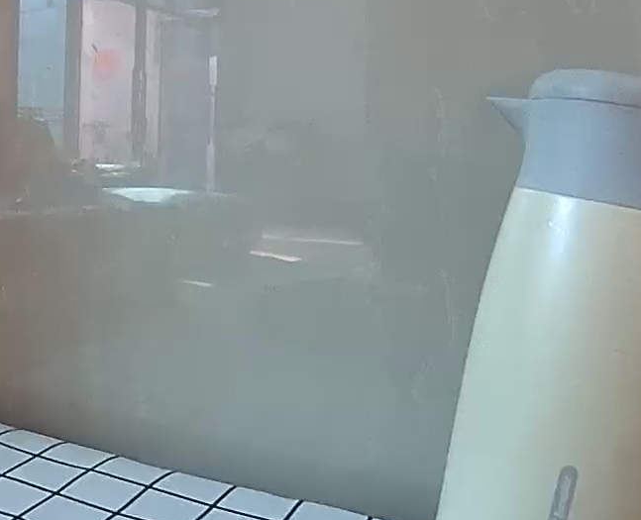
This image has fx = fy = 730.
Q1. Could you estimate how far the cream thermos jug near column 590, row 371 is from the camera? No need to be exact. Answer in a sentence.
A1. Along the camera's viewing axis, the cream thermos jug near column 590, row 371 is 0.30 metres out.

Q2. what depth is the spot at pixel column 333, row 297 at
No need to be exact. Answer in a sentence.
A2. The spot at pixel column 333, row 297 appears at a camera distance of 0.48 metres.

Q3. Which sits closer to the camera, the spot at pixel column 274, row 318 or the spot at pixel column 564, row 267, in this frame? Answer in a sentence.
A3. Looking at the spot at pixel column 274, row 318 and the spot at pixel column 564, row 267, the camera sits closer to the spot at pixel column 564, row 267.

Q4. What depth would a depth sensor at the camera report for the spot at pixel column 9, row 26? No need to be exact. Answer in a sentence.
A4. The camera is separated from the spot at pixel column 9, row 26 by 0.53 metres.

Q5. Is it the case that the spot at pixel column 9, row 135 lies farther from the camera than the spot at pixel column 639, row 306? Return a boolean.
A5. true

Q6. distance camera the spot at pixel column 203, row 308
No need to be exact. Answer in a sentence.
A6. The spot at pixel column 203, row 308 lies at roughly 0.51 metres from the camera.

